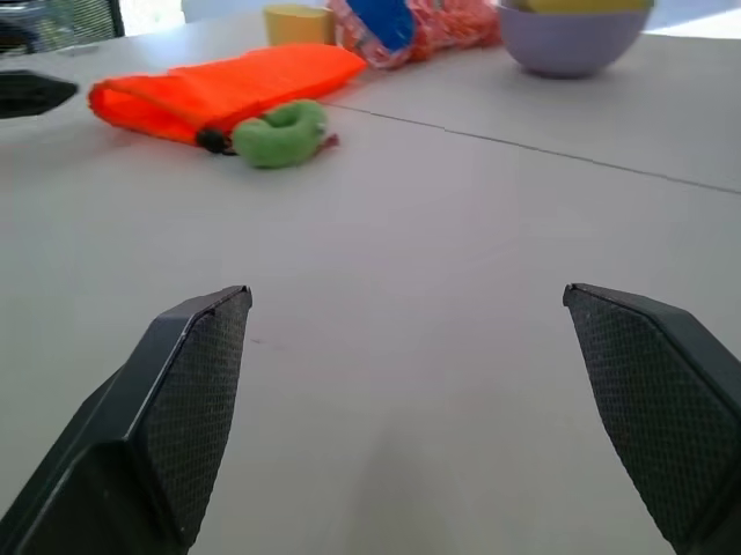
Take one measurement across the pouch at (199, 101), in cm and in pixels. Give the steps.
Real span ≈ 22.6 cm
Edges: (104, 120), (362, 70)
Span in pixels = √((362 - 104)² + (120 - 70)²) = 263 px
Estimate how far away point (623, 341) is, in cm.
8.0
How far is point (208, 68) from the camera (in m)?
0.355
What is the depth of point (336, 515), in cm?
10.8
